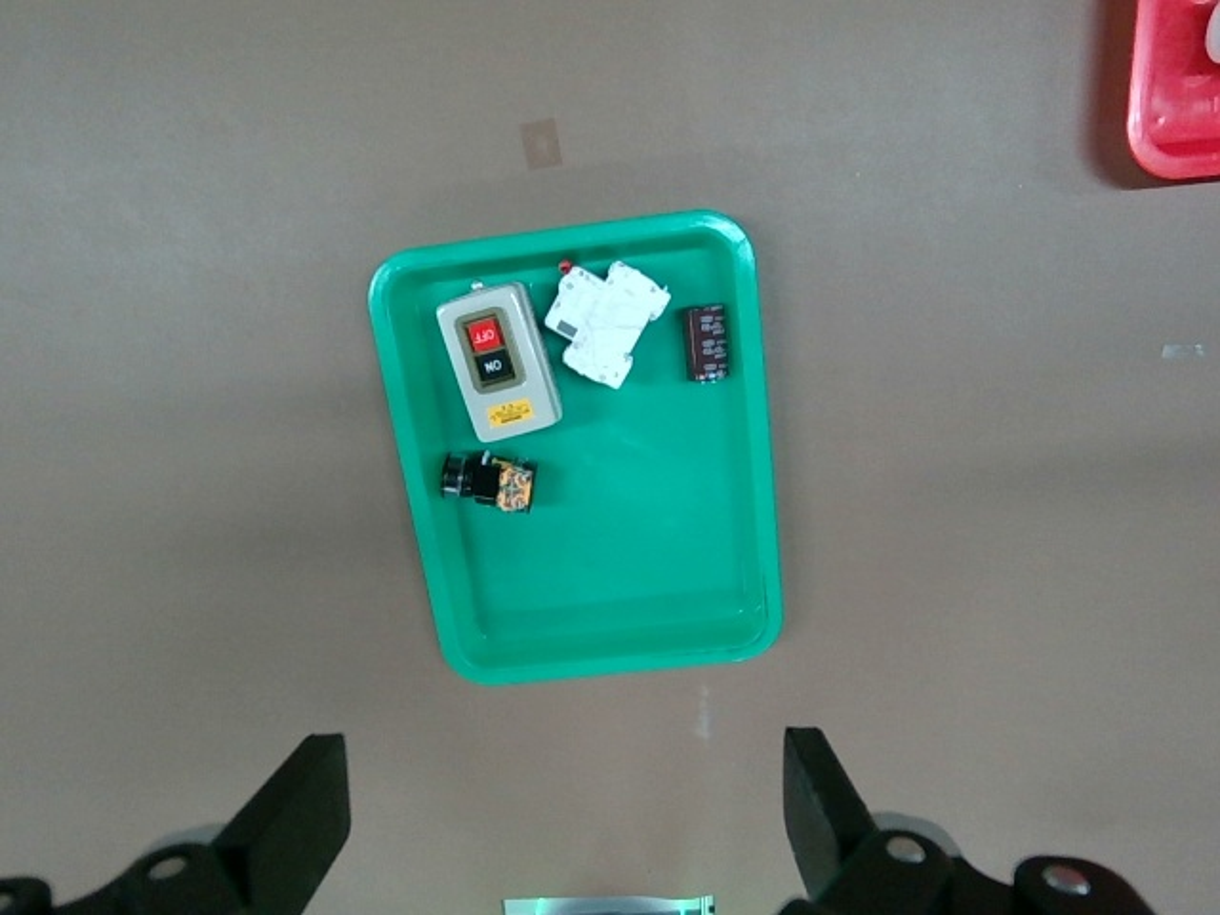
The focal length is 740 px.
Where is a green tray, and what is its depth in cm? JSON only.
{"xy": [641, 563], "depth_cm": 57.8}
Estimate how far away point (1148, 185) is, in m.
0.494
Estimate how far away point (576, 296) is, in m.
0.491
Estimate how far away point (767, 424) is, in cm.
52.1
